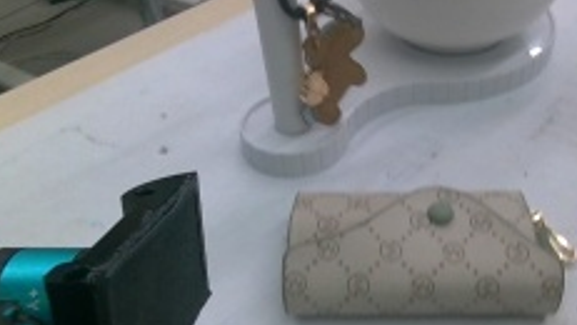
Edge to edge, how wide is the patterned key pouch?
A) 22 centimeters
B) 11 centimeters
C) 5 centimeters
C

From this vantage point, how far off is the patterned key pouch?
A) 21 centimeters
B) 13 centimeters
A

